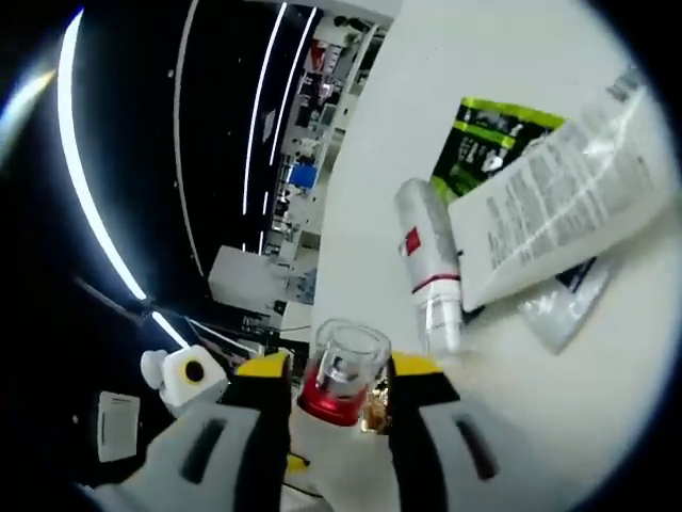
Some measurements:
- camera-to-point at x=463, y=373 distance: 10 centimeters.
- the point at x=402, y=205 or the point at x=298, y=73 nearer camera: The point at x=402, y=205.
- Euclidean the point at x=234, y=266–the point at x=340, y=355: 474 centimeters.
- the point at x=234, y=333 observed depth: 63 centimeters.
- the point at x=155, y=230 distance to camera: 229 centimeters.
- viewer distance to the point at x=340, y=355: 10 centimeters.
- the point at x=234, y=266 depth from viewpoint: 432 centimeters.
- the point at x=234, y=333 ↔ the point at x=298, y=73 distance: 554 centimeters.
